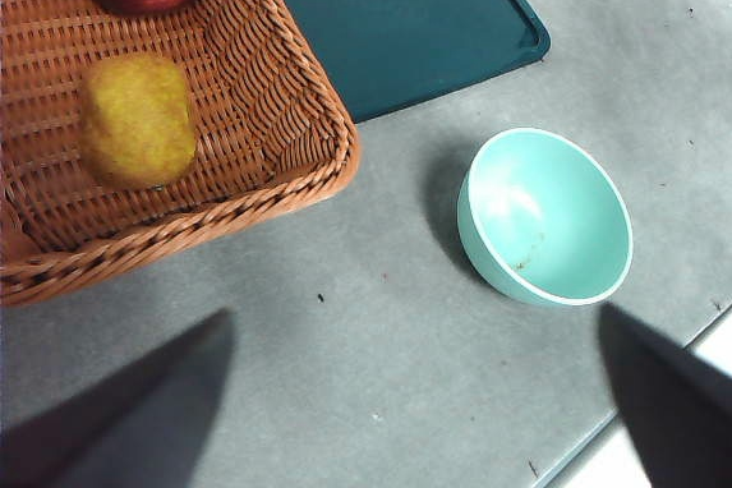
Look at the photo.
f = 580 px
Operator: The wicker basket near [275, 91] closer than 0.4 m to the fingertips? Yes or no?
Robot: yes
